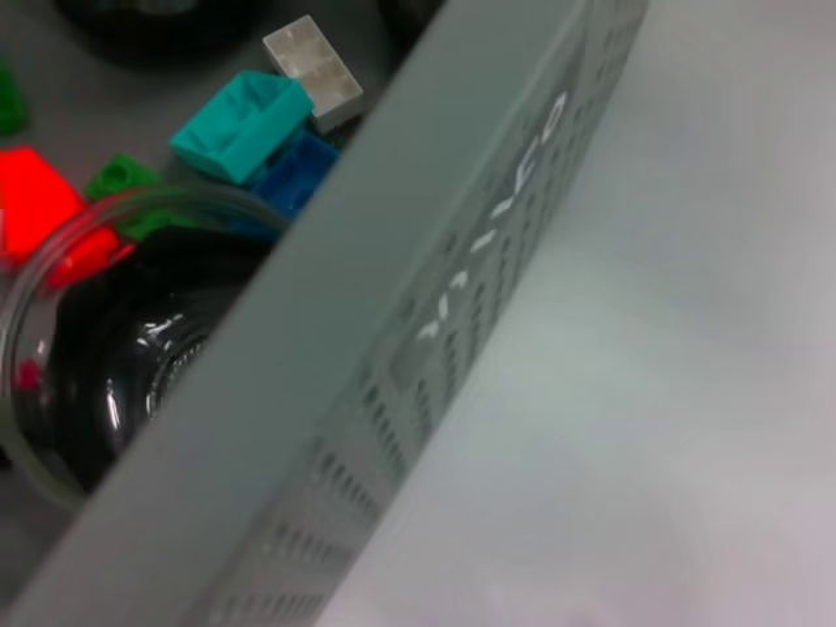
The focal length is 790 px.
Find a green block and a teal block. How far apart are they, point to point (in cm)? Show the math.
Green block: at (123, 175), depth ~ 22.4 cm
Teal block: at (256, 111), depth ~ 22.7 cm
Offset across the image ~ 4.1 cm
Depth offset = 22.7 - 22.4 = 0.3 cm
Total distance = sqrt(offset across the image**2 + depth offset**2) = sqrt(4.1**2 + 0.3**2) = 4.1 cm
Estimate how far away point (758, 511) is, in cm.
20.2
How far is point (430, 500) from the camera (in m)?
0.207
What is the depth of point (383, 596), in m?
0.200
